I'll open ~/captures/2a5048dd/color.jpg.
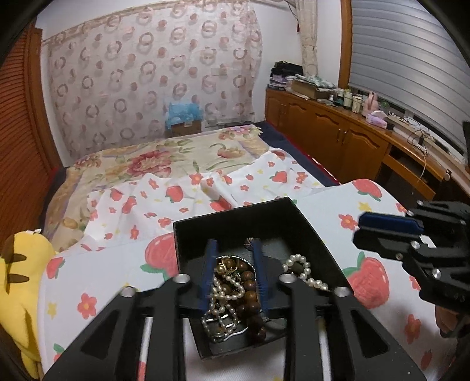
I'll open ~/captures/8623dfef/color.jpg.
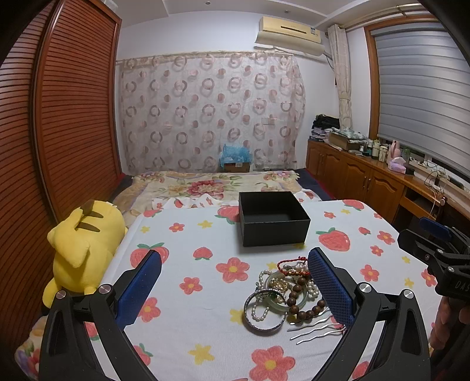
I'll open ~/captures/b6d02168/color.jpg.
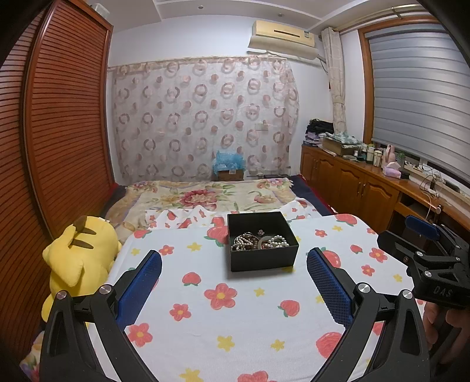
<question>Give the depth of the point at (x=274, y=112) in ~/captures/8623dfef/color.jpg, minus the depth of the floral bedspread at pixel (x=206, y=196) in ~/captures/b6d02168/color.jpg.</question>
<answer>76.0 cm</answer>
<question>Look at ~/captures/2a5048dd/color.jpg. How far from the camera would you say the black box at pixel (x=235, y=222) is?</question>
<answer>19.0 cm</answer>
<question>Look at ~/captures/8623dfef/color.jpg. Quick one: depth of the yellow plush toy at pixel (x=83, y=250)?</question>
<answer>37.6 cm</answer>
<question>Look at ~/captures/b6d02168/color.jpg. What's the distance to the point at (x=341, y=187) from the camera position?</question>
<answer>157.6 cm</answer>
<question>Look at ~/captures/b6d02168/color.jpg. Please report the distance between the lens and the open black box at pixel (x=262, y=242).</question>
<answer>37.2 cm</answer>
